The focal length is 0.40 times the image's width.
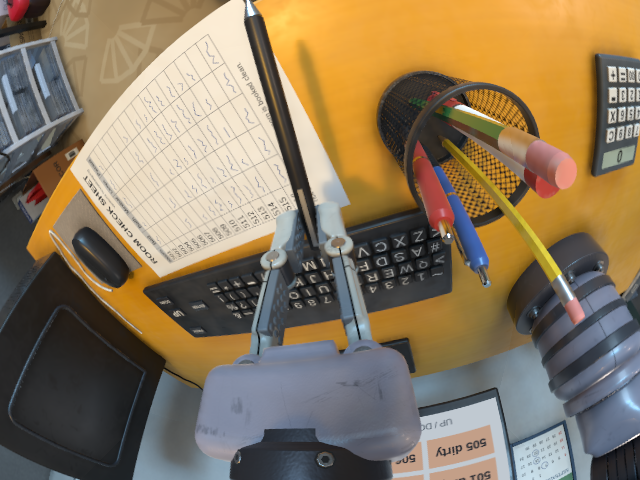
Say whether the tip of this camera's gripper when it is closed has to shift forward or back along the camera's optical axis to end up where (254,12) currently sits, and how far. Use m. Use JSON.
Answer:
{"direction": "back", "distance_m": 0.049}

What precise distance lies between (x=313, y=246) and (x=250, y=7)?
131 mm

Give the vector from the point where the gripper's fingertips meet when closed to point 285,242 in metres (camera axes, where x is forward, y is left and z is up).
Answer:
(-0.014, 0.011, -0.004)

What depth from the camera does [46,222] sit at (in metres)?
0.271

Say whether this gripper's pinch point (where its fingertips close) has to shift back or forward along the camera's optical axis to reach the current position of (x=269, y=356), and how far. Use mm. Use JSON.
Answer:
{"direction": "back", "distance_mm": 67}

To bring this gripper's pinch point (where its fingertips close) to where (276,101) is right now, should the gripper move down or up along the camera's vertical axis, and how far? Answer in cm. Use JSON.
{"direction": "up", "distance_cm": 6.1}

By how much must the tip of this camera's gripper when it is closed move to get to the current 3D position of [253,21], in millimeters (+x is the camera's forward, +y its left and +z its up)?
(-47, 25, 96)

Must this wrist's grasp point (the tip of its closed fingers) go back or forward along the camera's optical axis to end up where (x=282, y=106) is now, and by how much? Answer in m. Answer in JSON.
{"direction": "back", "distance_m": 0.024}

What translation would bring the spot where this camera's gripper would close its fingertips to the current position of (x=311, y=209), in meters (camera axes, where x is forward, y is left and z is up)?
(0.004, -0.001, 0.013)

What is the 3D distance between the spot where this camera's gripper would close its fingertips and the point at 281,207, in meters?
0.123

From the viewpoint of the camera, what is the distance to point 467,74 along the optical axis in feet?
0.495

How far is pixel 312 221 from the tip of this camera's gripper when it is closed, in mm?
10

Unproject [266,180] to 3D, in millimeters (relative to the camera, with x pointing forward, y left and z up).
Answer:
(226, 49, 55)

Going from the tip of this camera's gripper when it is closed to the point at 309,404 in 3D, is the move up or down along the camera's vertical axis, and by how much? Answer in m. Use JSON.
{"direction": "down", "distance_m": 0.038}

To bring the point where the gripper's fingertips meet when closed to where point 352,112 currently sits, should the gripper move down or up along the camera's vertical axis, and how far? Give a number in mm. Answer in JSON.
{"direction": "up", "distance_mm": 98}

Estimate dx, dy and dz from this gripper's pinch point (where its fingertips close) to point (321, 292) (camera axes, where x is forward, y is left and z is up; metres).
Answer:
(0.160, -0.007, -0.063)

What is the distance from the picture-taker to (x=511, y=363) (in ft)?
2.028

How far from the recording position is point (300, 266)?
0.119 m
